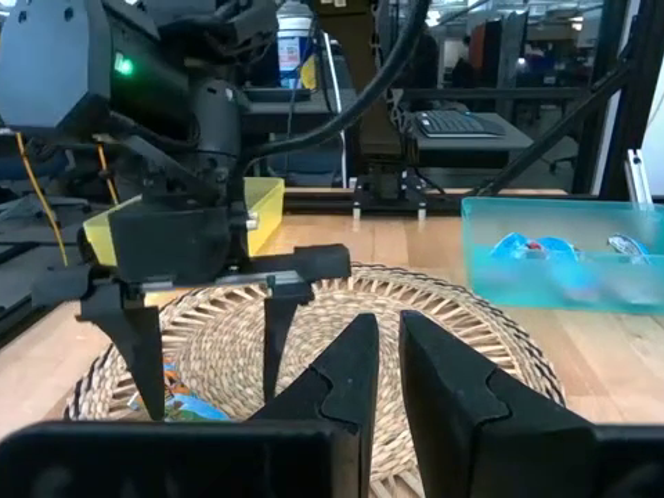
The point at (3, 335) is how far from the camera?
a: 4.440 meters
b: 0.931 meters
c: 0.426 meters
d: 2.033 meters
-> c
how much farther is the point at (410, 155) compared to the point at (148, 388)
a: 0.298 meters
b: 0.447 meters
-> b
How far from the camera would you say the point at (484, 122) is?
a: 1.263 meters
b: 5.204 meters
c: 2.564 meters
d: 10.562 meters
-> a
From where the camera sits, does the point at (335, 287) lie nearer than the point at (520, 28)?
a: Yes
b: No
-> a
Give the depth of the point at (85, 256) relative to the camera.
a: 0.925 meters
b: 0.602 meters
c: 1.422 meters
d: 2.186 meters
-> b
In the actual world, the point at (520, 28) is how far from the point at (335, 287)?
a: 4.871 meters
b: 7.460 meters
c: 3.180 meters
d: 11.425 meters
-> c
